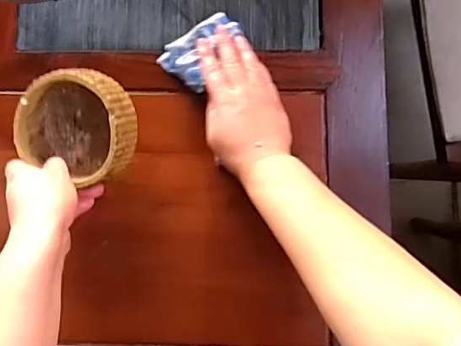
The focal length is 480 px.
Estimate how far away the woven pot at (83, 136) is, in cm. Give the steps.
Endpoints: (13, 128), (138, 128)
Real size: about 13.2 cm
Size in the image = 138 - 13 = 125 px
Distance from the camera = focal length * real size / size in the image = 480 * 13.2 / 125 = 50.7 cm
